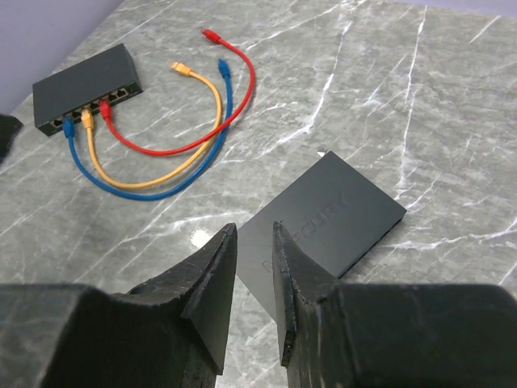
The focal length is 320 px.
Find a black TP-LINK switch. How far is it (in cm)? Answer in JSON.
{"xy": [107, 76], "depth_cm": 47.5}
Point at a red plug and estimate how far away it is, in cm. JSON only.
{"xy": [211, 35], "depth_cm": 49.4}
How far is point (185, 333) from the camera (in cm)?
6.9
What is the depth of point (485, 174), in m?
0.323
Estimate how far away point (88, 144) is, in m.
0.453
